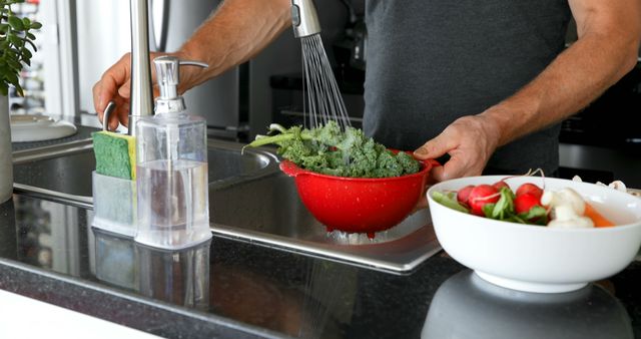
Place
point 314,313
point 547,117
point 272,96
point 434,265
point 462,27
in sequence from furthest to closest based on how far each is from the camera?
point 272,96
point 462,27
point 547,117
point 434,265
point 314,313

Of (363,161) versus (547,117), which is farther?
(547,117)

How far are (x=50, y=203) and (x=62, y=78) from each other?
263 centimetres

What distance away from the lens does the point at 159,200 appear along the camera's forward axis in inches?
37.9

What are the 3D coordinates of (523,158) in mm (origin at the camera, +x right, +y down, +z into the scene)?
(418, -22, 1684)

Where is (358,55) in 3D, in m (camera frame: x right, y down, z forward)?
(0.14, -0.43, 3.10)

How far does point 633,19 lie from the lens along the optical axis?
141cm

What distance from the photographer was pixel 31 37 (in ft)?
3.76

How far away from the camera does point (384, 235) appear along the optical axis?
124 cm

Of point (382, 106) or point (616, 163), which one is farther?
point (616, 163)

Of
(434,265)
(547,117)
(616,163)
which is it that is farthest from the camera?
(616,163)

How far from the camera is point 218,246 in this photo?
3.29 ft

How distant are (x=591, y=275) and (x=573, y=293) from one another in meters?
0.06

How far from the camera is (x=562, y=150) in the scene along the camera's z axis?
264 centimetres

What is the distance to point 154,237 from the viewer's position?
992mm

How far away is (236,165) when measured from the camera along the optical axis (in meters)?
1.68

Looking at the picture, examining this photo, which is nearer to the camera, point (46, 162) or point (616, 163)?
point (46, 162)

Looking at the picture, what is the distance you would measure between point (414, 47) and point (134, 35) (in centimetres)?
77

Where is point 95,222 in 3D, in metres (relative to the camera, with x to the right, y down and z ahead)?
(-0.30, 0.07, 1.08)

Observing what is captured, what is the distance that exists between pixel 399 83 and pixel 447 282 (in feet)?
2.85

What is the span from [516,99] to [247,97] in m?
1.98

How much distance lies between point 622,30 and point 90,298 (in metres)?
1.00

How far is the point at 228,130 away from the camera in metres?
3.25
